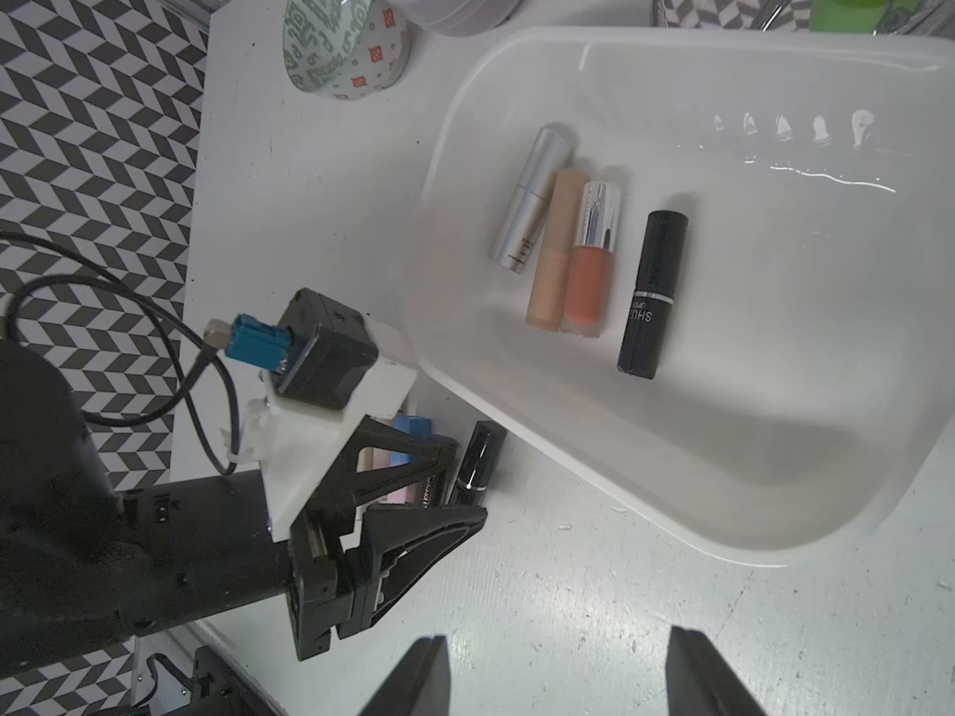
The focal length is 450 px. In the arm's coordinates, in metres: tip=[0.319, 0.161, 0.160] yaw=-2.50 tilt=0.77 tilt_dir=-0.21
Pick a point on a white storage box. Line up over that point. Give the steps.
White storage box: pixel (895, 337)
Going straight down, the gripper lands at: (704, 530)
Error right in the picture ~ 0.077 m
Error up in the picture ~ 0.081 m
Picture right, in the arm's axes = (cos(yaw), sin(yaw)) = (cos(-2.50), sin(-2.50)) = (-0.801, -0.598)
Picture up, in the arm's axes = (-sin(yaw), cos(yaw)) = (0.598, -0.801)
Move = error right * picture right + error up * picture up = 0.077 * (-0.801, -0.598) + 0.081 * (0.598, -0.801) = (-0.013, -0.111) m
Goal = tip + move = (0.319, 0.161) + (-0.013, -0.111) = (0.306, 0.050) m
Distance to move = sqrt((-0.013)**2 + (-0.111)**2) = 0.112 m
Already lined up (within 0.02 m)? 0.112 >= 0.02, so no
